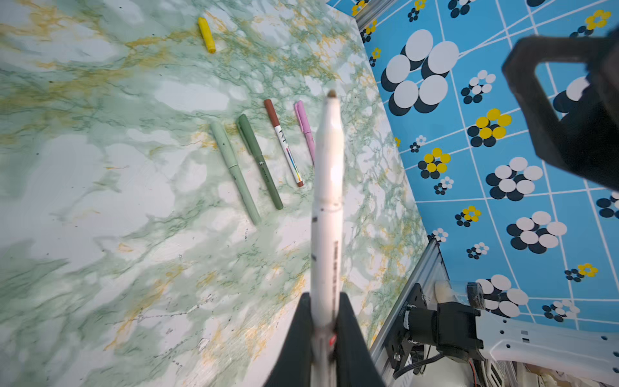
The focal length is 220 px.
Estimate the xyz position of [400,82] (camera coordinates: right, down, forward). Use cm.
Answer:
(24.8, -28.8, 69.5)

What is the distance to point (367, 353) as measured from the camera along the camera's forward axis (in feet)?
0.208

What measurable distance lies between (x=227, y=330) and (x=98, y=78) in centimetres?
27.7

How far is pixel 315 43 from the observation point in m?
0.490

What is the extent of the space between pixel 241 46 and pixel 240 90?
0.075 meters

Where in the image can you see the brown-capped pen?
[286,152]

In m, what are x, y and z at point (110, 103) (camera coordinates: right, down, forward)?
(-0.212, -0.071, 0.215)

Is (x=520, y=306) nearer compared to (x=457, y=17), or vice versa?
(x=457, y=17)

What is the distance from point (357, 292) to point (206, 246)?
11.23 inches

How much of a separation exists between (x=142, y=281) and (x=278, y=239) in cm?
15.5

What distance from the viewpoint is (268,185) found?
1.033 ft

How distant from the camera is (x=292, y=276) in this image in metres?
0.318

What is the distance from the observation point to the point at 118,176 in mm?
207

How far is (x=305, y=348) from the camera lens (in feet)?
0.212

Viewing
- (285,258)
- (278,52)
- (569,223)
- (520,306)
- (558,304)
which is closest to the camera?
(285,258)

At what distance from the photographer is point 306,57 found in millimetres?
455

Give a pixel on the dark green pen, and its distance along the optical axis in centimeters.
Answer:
[260, 160], 31.0 centimeters

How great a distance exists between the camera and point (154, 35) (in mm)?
257

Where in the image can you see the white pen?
[328,187]

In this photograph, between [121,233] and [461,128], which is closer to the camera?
[121,233]
